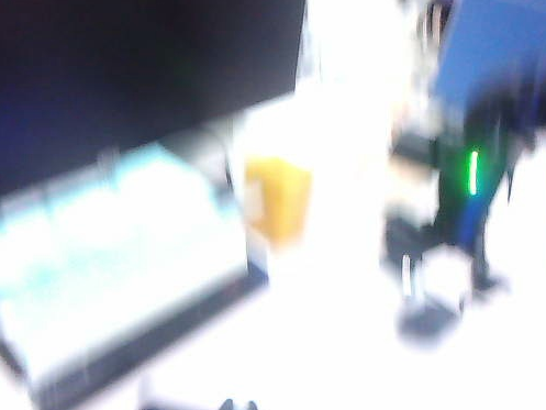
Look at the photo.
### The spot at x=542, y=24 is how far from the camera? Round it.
Maybe 1.12 m.

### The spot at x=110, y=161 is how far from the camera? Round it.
Maybe 0.48 m.

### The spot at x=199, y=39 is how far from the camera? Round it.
Maybe 0.47 m.

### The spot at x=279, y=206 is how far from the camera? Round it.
Maybe 0.63 m.

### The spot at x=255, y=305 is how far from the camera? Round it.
Maybe 0.60 m.

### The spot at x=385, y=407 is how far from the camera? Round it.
Maybe 0.51 m.

